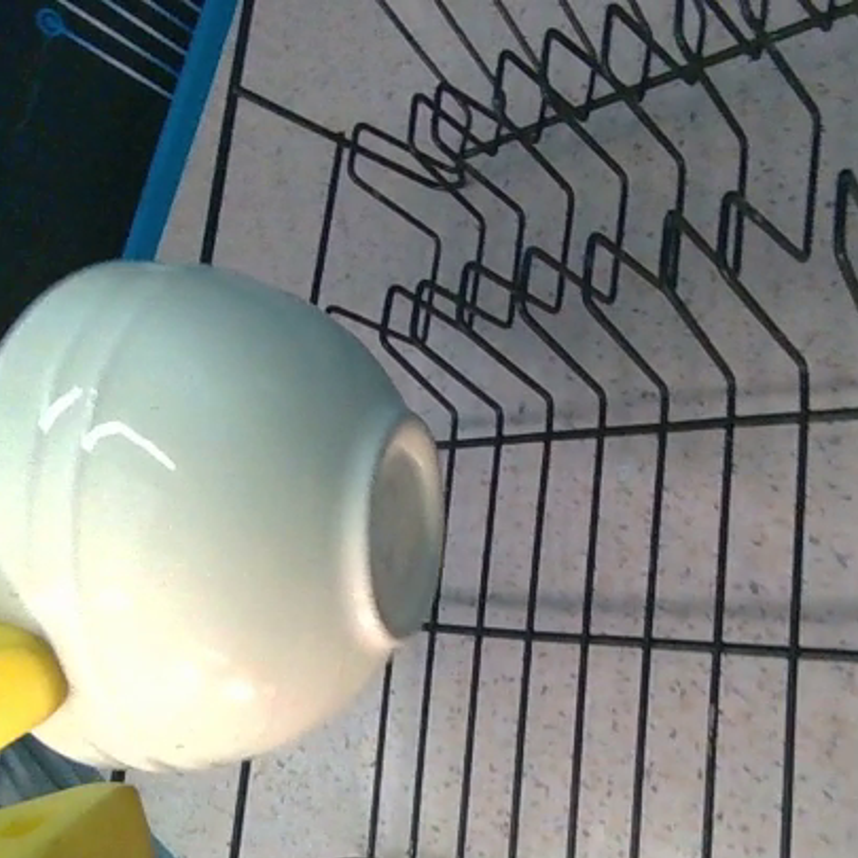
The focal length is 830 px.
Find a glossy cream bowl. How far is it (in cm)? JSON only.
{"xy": [198, 477], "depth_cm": 13.9}
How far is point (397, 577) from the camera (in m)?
0.171
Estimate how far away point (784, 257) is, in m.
0.310
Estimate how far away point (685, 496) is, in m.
0.317
